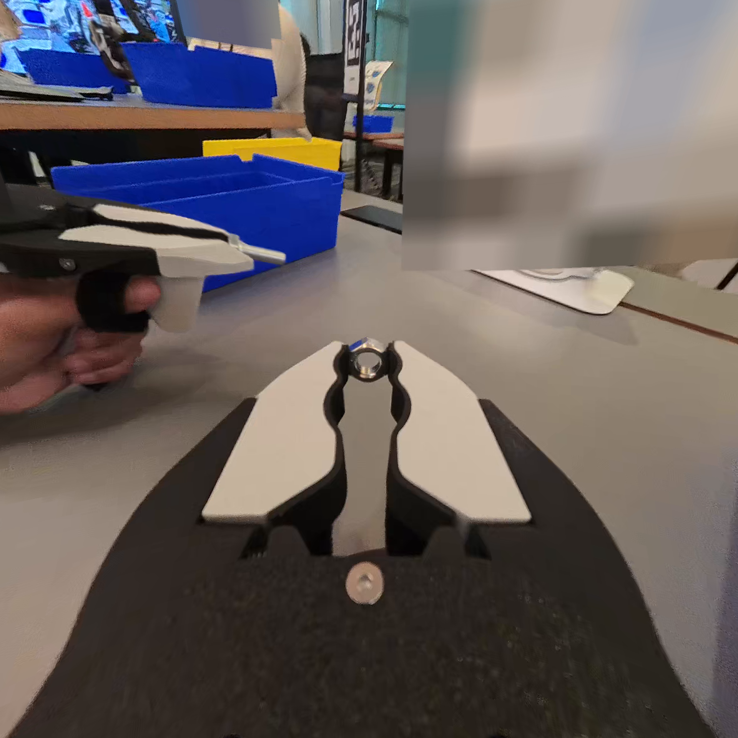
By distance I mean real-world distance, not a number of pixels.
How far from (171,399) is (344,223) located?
48.4 cm

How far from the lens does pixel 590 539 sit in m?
0.059

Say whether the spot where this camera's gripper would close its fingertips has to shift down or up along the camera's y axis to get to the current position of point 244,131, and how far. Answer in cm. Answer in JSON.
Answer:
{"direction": "up", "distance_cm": 55.1}

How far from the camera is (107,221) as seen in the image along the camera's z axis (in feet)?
0.607

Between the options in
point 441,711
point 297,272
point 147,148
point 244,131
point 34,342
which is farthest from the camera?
point 244,131

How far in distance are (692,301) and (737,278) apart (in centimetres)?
191.2

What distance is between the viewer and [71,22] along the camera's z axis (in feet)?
7.756

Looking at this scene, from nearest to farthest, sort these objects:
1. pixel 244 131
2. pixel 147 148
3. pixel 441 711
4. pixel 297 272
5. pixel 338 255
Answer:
pixel 441 711
pixel 297 272
pixel 338 255
pixel 147 148
pixel 244 131

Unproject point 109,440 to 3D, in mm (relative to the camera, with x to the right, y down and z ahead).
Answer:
(-174, 48, 208)

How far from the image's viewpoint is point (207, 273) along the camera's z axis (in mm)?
188

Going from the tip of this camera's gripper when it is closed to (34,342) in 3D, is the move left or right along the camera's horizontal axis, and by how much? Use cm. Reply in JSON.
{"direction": "left", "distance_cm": 18.9}

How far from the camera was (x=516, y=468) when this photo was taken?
0.239ft

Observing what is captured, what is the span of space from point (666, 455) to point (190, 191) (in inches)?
25.29

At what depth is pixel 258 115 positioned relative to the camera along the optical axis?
0.711 m

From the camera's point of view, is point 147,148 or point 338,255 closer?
point 338,255

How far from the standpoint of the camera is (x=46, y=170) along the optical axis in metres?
0.625

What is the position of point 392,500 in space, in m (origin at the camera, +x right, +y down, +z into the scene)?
(0.006, 0.033, 0.077)

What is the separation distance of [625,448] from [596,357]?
0.385 ft

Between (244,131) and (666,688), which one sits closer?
(666,688)

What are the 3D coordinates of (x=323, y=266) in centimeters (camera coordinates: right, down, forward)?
(-6.6, -14.8, 44.6)

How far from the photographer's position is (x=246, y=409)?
3.52 inches

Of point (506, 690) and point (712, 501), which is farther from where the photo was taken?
point (712, 501)

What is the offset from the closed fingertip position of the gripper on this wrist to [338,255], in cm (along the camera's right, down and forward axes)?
(-4.7, -16.7, 33.5)

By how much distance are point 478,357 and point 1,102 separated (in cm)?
78.3

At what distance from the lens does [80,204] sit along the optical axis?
19.2 centimetres

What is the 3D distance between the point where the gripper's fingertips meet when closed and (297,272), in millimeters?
321

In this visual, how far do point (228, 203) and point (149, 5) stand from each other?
409.3 centimetres
